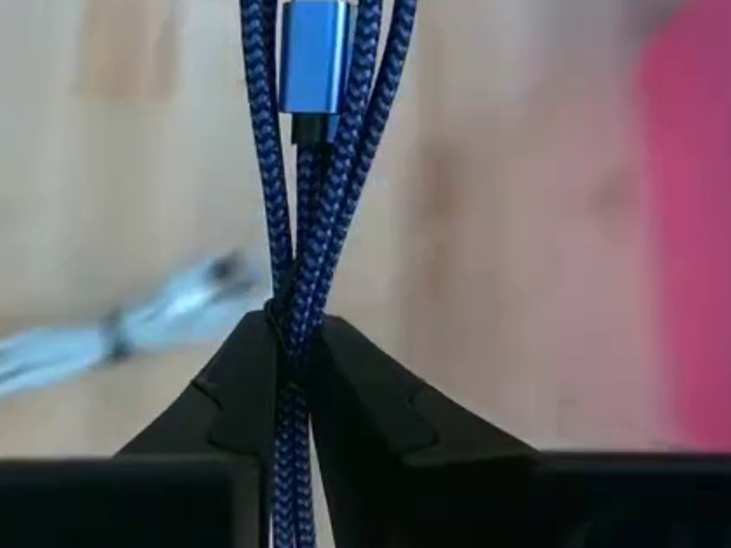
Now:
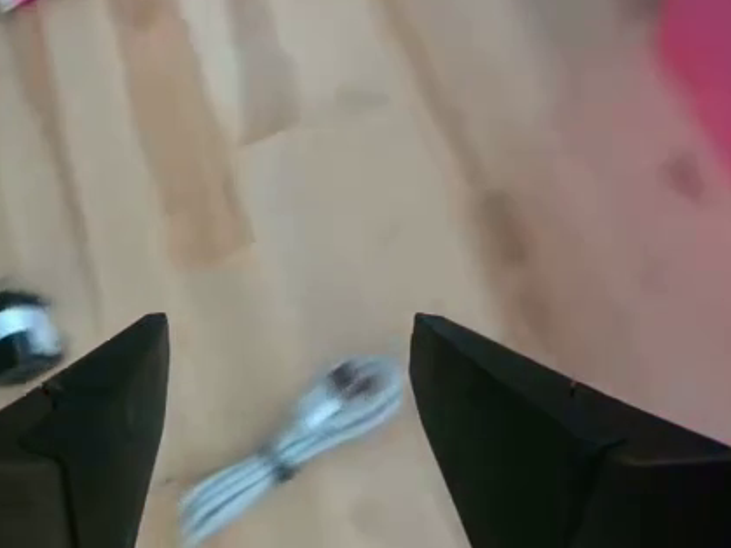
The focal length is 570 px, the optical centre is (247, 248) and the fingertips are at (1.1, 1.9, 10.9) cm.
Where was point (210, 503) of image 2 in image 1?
[17, 361]
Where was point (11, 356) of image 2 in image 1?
out of view
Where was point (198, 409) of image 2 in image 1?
[46, 254]
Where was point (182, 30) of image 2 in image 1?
out of view
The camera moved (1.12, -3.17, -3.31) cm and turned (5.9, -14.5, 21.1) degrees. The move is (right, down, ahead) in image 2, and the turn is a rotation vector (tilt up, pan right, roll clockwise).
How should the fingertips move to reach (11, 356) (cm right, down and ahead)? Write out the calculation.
Match in image 1: out of view, so can't triangulate
Depth by eye ≈ 26.9 cm
Right of the camera = (x − centre x) × depth / focal length = (11 − 247) × 26.9 / 570 = -11.1 cm
Down from the camera = (y − centre y) × depth / focal length = (356 − 248) × 26.9 / 570 = 5.1 cm
Offset = (right, down, depth) − fingertips = (-11.1, 5.1, 26.9) − (1.1, 1.9, 10.9) = (-12.2, 3.2, 16.0) cm
Between the fingers? no
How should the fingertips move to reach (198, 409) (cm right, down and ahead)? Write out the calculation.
Match in image 1: (46, 254)
Lens distortion: small
Corrected for the turn = (46, 254) rotated by (-5.9, 14.5, -21.1) degrees = (219, 354)
Parallax in y = 354 − 409 = -55 px
Pixels from centre = 354 − 248 = 106 px
Depth = (focal length × move down − pixels from centre × move ahead) / parallax = (570 × (-3.17) − 106 × (-3.31)) / (-55) = (-1806.9 − (-350.86)) / (-55) = -1456.04 / (-55) = 26.5 cm
Right of the camera = (x − centre x) × depth / focal length = (198 − 247) × 26.5 / 570 = -2.3 cm
Down from the camera = (y − centre y) × depth / focal length = (409 − 248) × 26.5 / 570 = 7.5 cm
Offset = (right, down, depth) − fingertips = (-2.3, 7.5, 26.5) − (1.1, 1.9, 10.9) = (-3.4, 5.6, 15.6) cm
Between the fingers? no
